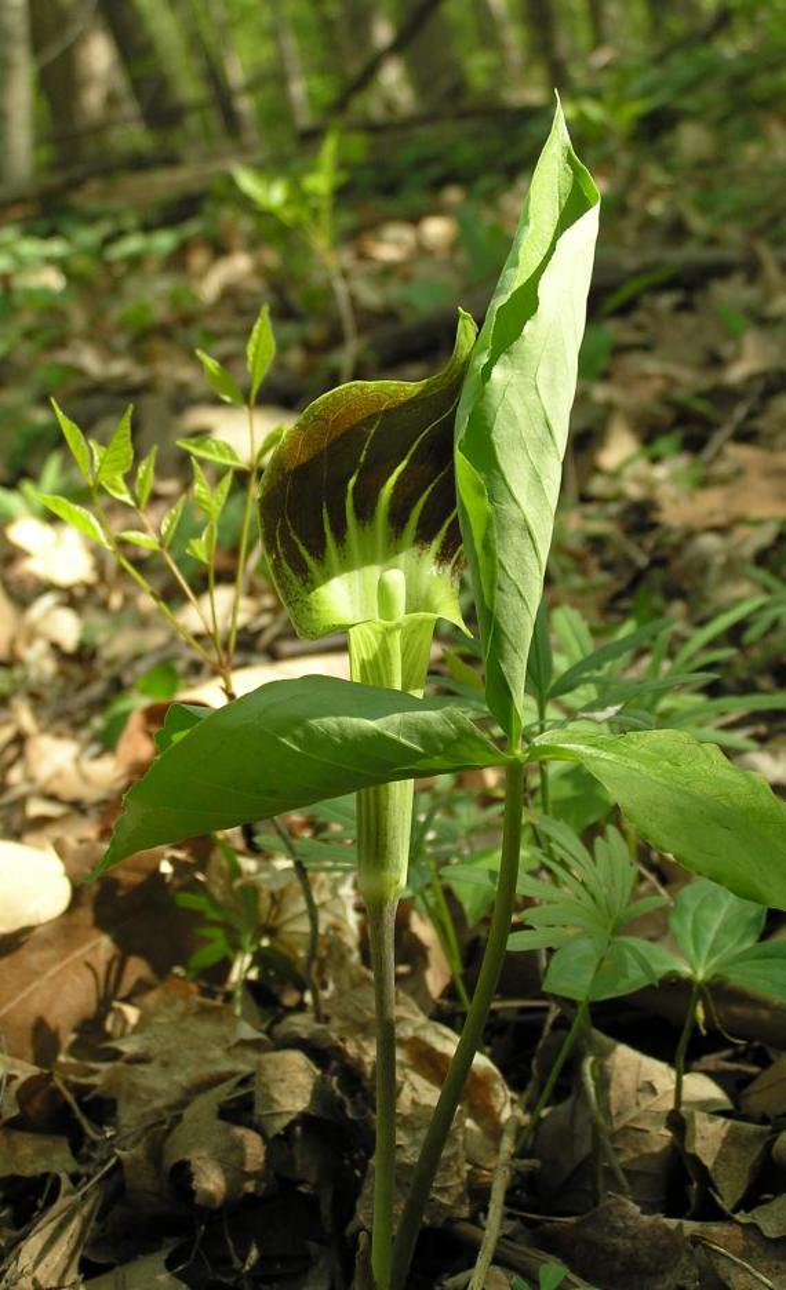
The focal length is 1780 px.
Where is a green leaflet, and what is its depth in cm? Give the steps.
Position in the image: (521, 414)
Edges: (505, 728), (560, 110)
Size in the image = √((560 - 505)² + (728 - 110)²) = 620 px
Physical size ≈ 12.1 cm
Depth = focal length · physical size / size in the image = 1780 · 12.1 / 620 = 34.7 cm
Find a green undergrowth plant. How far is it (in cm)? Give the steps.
Position in the image: (203, 503)
Edges: (197, 352), (225, 693)
Size in the image = √((225 - 197)² + (693 - 352)²) = 342 px
Physical size ≈ 9.3 cm
Depth = focal length · physical size / size in the image = 1780 · 9.3 / 342 = 48.4 cm
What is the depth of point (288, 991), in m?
0.58
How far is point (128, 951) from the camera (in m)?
0.57
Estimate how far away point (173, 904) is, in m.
0.58
